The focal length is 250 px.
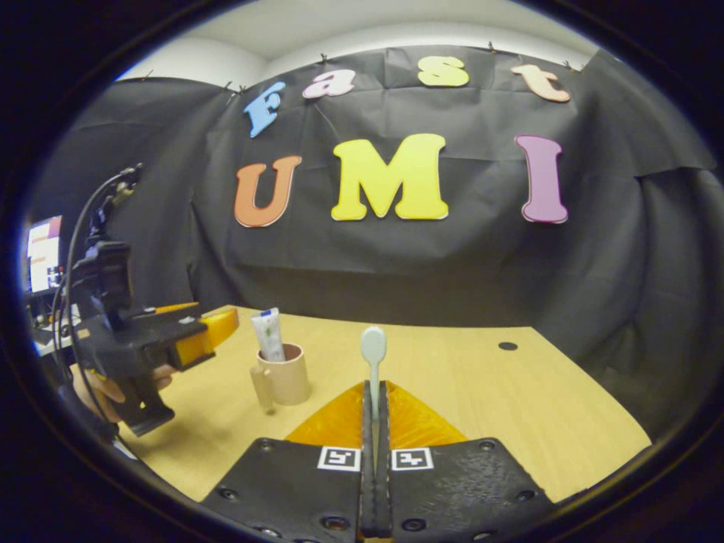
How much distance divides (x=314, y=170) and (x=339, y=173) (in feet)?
0.332

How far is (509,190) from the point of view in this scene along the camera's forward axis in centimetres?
55.5

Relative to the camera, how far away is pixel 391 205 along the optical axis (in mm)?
710

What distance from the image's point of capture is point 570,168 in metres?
0.457

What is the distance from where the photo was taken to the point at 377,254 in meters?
0.715

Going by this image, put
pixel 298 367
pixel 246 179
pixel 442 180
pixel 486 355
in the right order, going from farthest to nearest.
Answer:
pixel 246 179 > pixel 442 180 > pixel 486 355 > pixel 298 367

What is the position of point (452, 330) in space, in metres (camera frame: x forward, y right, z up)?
(0.656, 0.262, -0.197)

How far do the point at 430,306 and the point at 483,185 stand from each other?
1.431 feet

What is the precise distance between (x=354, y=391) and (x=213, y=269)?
3.412ft

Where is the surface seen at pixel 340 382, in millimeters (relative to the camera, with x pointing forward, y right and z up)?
(422, -45, -242)

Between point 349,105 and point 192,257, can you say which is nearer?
point 349,105

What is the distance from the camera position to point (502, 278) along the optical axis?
0.611 metres

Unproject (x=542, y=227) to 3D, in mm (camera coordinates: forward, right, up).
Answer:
(535, 505, 147)

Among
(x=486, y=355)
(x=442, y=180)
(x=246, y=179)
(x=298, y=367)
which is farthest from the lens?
(x=246, y=179)

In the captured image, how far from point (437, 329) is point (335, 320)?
326mm

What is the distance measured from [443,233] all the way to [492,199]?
0.607 feet

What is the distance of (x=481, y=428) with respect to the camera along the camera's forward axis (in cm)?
25.7

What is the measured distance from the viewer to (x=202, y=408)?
29.0 centimetres

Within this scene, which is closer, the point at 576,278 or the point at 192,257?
the point at 576,278

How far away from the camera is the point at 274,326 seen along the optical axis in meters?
0.350

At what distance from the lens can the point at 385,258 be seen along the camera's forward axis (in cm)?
70.8

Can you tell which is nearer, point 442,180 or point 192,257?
point 442,180

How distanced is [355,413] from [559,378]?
1.616ft
